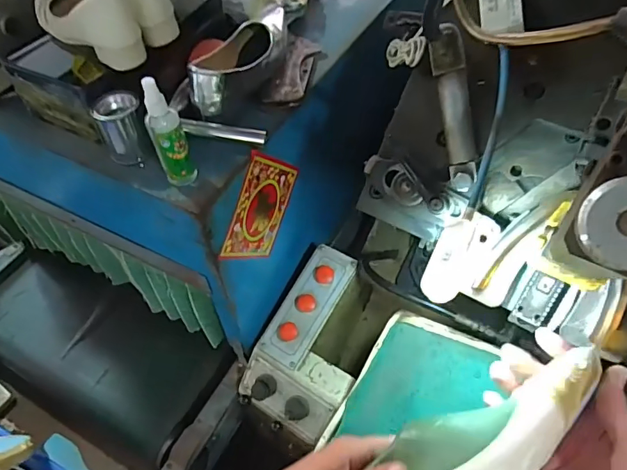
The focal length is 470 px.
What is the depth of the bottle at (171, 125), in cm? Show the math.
Opposite edges: (144, 76), (187, 185)
Real span ≈ 13.9 cm
Span in pixels = √((187 - 144)² + (185 - 76)²) = 117 px
Distance = focal length × real span / span in pixels = 470 × 13.9 / 117 = 55.8 cm
